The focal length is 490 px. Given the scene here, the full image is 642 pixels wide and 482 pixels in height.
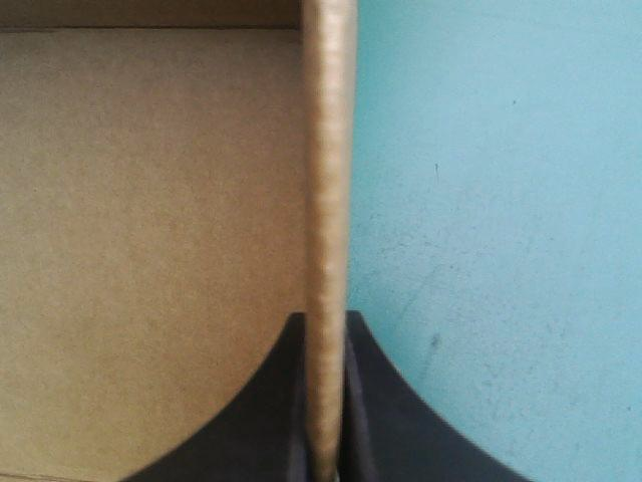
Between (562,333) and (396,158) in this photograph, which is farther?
(396,158)

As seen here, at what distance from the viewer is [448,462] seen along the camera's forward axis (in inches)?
2.50

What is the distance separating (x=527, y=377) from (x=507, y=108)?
0.22 meters

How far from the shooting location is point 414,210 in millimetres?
413

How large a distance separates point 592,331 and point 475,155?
0.528ft

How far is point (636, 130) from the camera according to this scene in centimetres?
40.4

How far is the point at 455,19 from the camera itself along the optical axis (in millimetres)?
469

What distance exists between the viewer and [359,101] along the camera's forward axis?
457 millimetres

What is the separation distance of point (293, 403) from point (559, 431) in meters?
0.33

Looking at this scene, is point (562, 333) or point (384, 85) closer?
point (562, 333)

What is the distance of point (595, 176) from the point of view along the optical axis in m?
0.40

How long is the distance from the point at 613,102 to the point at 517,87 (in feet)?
0.25

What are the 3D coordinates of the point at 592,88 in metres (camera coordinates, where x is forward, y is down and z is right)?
(0.422, -0.109, 0.230)

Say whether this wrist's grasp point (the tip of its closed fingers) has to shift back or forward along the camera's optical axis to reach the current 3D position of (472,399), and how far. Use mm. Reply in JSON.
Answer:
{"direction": "forward", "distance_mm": 235}

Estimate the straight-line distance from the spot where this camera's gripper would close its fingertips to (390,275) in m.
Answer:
0.28

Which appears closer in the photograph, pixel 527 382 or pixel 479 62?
pixel 527 382

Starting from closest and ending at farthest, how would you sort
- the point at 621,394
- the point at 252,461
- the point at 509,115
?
the point at 252,461 → the point at 621,394 → the point at 509,115

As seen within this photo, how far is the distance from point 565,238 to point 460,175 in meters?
0.09

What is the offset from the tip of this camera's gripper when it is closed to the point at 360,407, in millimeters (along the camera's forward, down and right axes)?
(-44, -2, 5)

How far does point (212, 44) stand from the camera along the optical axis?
6.99 inches

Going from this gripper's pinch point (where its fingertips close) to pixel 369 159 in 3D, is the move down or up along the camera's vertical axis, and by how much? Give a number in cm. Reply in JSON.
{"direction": "up", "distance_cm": 8.4}

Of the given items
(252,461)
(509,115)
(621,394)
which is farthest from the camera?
(509,115)

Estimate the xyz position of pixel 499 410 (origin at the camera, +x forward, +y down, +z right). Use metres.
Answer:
(0.352, 0.135, 0.126)

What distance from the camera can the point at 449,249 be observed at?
397mm

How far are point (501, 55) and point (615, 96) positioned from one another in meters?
0.10

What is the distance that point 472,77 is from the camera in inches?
17.54

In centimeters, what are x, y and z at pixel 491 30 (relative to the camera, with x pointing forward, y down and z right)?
(45.9, -17.2, 15.7)
